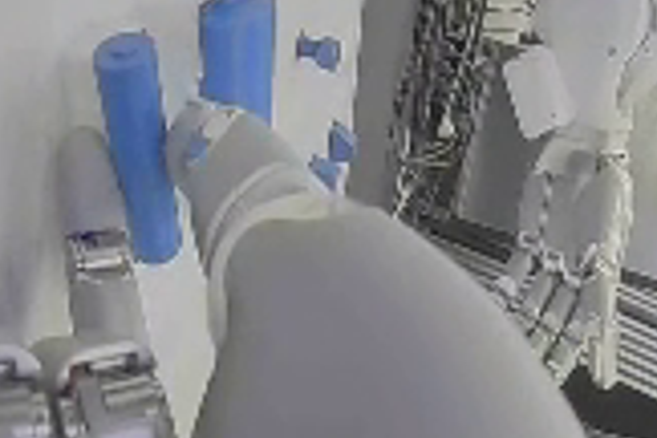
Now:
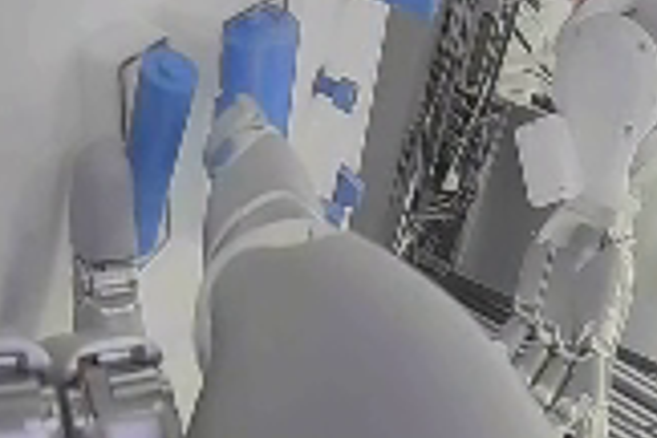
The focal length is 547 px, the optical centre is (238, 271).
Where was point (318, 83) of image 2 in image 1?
[300, 47]
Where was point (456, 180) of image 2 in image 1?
[450, 126]
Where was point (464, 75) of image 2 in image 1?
[449, 19]
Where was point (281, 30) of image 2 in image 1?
[257, 4]
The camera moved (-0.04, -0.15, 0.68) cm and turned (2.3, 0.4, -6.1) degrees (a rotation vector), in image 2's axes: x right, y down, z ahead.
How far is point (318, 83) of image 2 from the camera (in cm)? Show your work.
Match in image 1: (300, 47)
Lens distortion: too large to triangulate
Depth ~ 25.2 cm
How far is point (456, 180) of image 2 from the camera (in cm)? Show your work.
Match in image 1: (450, 126)
Lens distortion: too large to triangulate
Depth ~ 85.7 cm
